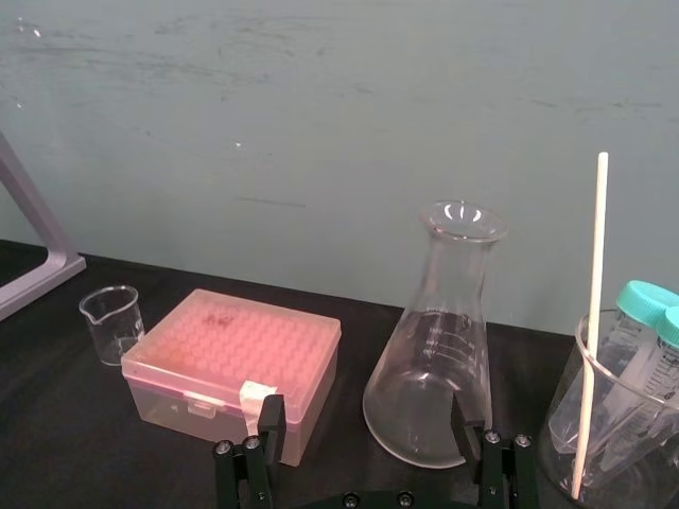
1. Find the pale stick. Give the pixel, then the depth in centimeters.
[592, 318], 23.1 cm
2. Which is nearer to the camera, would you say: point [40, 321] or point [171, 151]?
point [40, 321]
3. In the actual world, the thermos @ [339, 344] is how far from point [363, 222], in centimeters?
thermos not found
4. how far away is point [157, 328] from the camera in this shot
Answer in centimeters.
27.3 cm
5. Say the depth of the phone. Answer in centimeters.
no phone in view
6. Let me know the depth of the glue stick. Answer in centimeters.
glue stick not found
